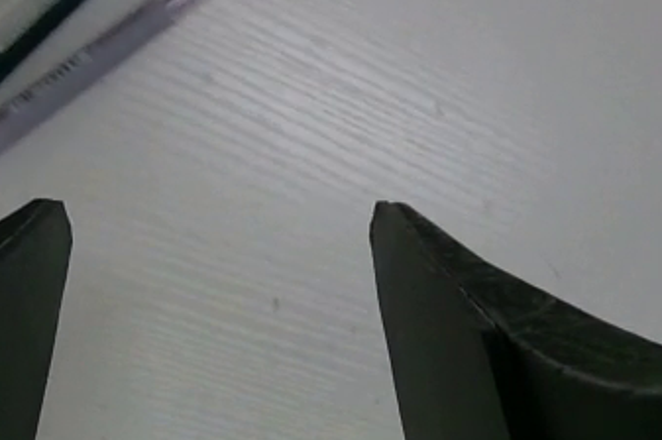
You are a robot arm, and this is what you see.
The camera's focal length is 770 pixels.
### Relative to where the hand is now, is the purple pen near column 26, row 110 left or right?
left

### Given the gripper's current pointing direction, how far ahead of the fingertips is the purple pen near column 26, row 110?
0.073 metres

